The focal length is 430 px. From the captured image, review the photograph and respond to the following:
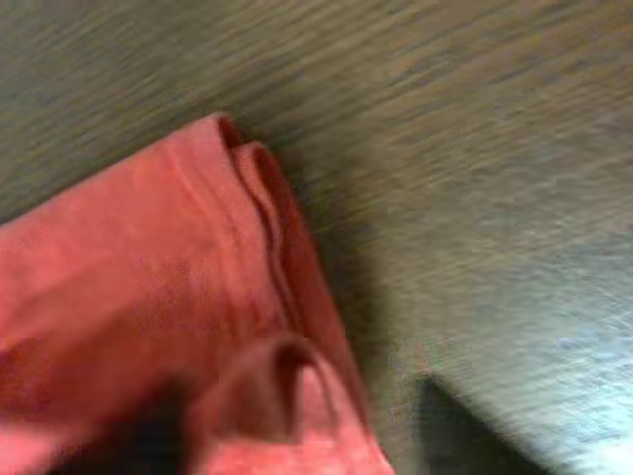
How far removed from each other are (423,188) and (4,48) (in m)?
0.13

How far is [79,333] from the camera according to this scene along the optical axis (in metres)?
0.13

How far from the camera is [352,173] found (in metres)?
0.11

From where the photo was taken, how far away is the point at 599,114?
0.10 metres

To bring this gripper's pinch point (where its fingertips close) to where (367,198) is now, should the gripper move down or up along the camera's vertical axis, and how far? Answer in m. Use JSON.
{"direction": "up", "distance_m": 0.044}

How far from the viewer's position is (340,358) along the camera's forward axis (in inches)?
4.48

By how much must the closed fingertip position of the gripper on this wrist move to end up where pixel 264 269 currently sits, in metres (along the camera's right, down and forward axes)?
(-0.010, -0.026, 0.017)

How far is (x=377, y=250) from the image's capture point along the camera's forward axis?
112 mm

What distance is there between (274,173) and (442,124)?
0.04 meters

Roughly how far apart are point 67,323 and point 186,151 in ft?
0.22

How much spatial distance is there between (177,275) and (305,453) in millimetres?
61

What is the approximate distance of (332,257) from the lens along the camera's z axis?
0.374 feet

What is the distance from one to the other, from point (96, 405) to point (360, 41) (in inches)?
5.15

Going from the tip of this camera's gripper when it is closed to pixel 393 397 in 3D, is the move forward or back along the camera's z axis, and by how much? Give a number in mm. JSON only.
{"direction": "forward", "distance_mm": 20}

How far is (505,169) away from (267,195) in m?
0.06

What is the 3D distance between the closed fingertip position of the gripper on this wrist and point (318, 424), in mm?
26

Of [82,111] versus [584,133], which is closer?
[584,133]

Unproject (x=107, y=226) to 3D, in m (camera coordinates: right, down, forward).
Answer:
(-0.061, -0.003, 0.121)

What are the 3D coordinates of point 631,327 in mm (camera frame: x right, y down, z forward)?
(74, 21, 103)

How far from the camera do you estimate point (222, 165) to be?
11.1 centimetres

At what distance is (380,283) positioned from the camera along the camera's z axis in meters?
0.11

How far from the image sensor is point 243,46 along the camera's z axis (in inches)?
4.42

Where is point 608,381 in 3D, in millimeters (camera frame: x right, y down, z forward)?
(70, 35, 105)

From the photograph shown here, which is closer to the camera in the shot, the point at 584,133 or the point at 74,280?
the point at 584,133
